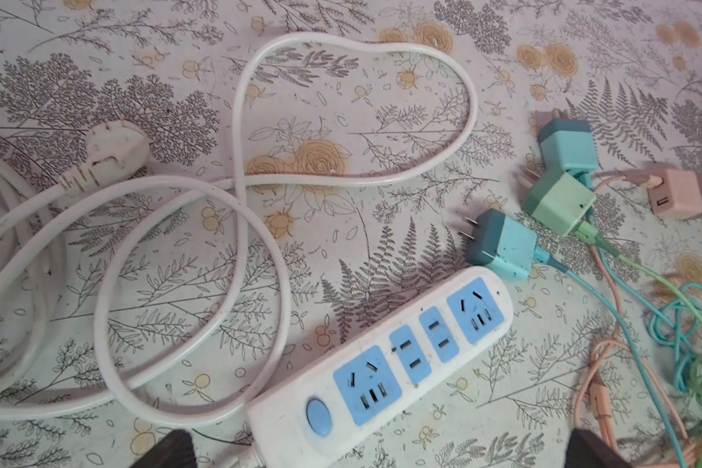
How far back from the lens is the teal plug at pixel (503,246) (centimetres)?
29.3 centimetres.
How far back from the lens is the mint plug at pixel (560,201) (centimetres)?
31.3 centimetres.
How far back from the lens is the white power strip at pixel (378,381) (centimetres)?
24.0 centimetres.
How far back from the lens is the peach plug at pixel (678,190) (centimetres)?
35.6 centimetres.
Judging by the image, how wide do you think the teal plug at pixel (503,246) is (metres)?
0.050 metres.
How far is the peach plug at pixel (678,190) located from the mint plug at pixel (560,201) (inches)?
5.3 inches.
